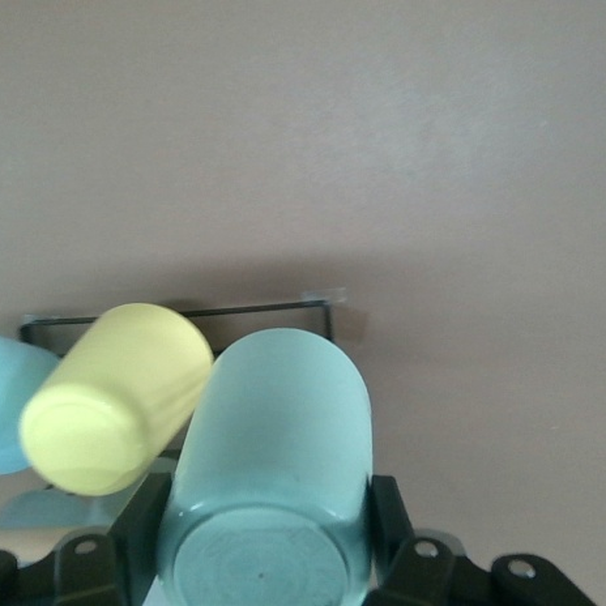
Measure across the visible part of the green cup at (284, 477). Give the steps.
True size: about 5.8 cm
Edge pixels: (174, 476), (371, 479)
Size in the image = sqrt((371 - 174)^2 + (479 - 476)^2) = 197 px
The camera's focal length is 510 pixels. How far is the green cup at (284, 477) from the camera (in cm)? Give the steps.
Depth = focal length * true size / size in the image = 510 * 5.8 / 197 = 15.0 cm
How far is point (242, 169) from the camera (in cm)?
34.3
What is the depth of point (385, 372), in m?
0.371
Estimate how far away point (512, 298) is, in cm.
35.3
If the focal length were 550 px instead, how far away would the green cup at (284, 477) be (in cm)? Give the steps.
Depth = focal length * true size / size in the image = 550 * 5.8 / 197 = 16.2 cm
